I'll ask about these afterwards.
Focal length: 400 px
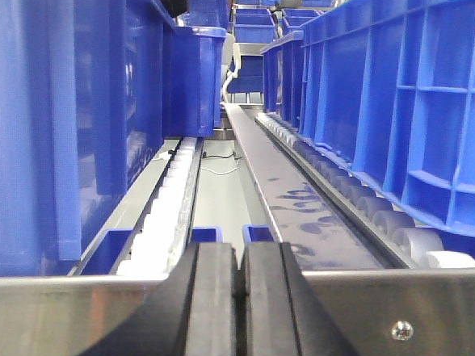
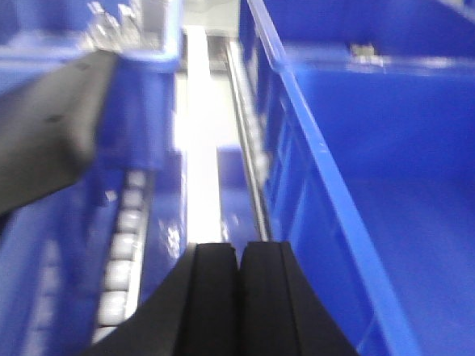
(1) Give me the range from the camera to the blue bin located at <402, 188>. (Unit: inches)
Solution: ~22.4 inches
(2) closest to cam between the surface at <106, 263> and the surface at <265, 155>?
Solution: the surface at <106, 263>
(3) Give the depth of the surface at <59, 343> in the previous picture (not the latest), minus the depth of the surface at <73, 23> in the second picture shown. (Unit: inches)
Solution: -27.3 inches
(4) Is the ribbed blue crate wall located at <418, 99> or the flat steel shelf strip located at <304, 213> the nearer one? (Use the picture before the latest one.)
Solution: the ribbed blue crate wall
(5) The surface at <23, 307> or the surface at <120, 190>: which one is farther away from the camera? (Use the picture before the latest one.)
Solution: the surface at <120, 190>
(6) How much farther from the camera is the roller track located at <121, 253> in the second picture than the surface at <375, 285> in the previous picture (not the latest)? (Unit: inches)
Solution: 10.9 inches
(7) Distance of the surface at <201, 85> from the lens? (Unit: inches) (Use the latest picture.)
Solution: ~29.9 inches
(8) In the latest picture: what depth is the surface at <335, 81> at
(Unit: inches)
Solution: ~19.1 inches
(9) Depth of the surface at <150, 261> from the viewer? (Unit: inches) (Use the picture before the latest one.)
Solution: ~10.0 inches
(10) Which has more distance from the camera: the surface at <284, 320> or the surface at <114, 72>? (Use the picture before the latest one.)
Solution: the surface at <114, 72>
